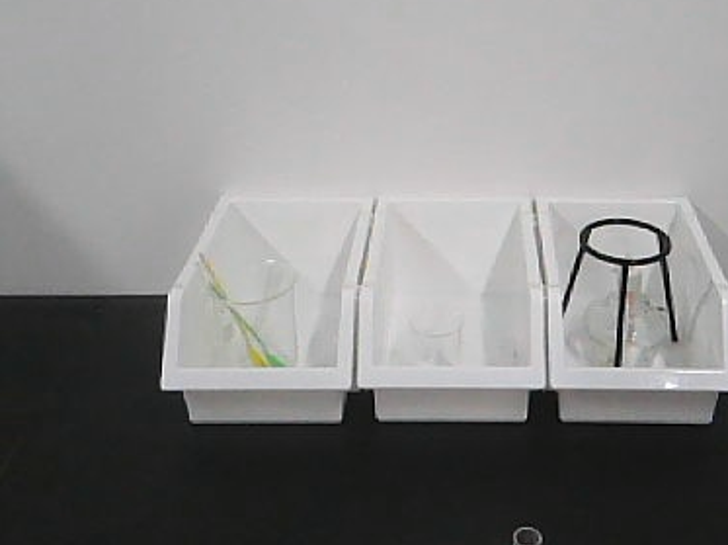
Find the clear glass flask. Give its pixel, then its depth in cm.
(645, 307), 87.7 cm
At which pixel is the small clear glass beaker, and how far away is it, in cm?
(438, 329), 93.2 cm
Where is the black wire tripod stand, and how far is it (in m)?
(656, 258), 0.972 m
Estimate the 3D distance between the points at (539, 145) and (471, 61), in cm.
10.7
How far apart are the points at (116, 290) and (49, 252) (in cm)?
7.7
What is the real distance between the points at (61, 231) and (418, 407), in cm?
44.2
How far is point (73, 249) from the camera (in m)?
1.001
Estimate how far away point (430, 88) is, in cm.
92.3
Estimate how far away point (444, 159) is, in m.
0.952
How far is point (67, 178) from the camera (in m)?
0.966
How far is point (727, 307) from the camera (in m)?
0.798
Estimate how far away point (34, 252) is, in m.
1.001
